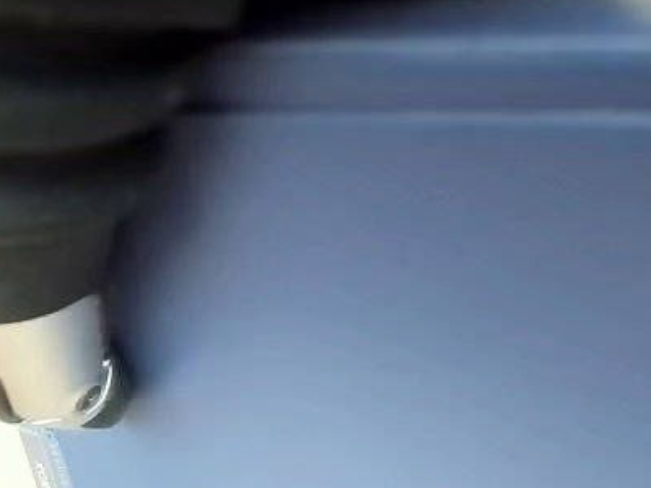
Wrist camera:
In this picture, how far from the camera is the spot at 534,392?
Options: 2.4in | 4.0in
2.4in
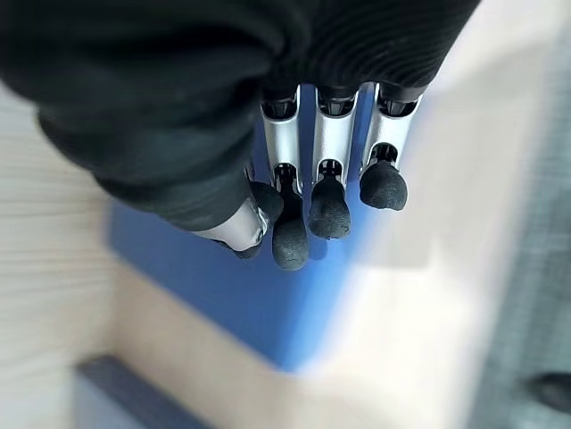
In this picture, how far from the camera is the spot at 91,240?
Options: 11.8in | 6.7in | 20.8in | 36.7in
11.8in
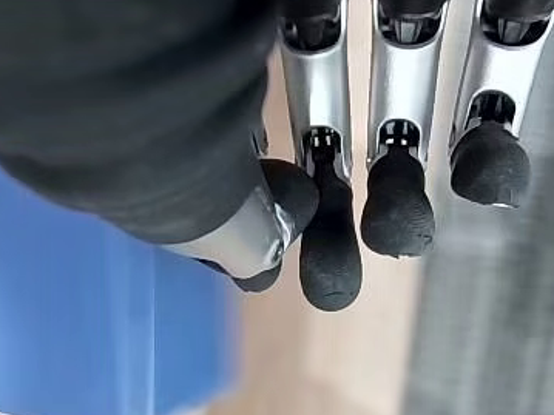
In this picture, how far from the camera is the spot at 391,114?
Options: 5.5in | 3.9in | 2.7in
5.5in
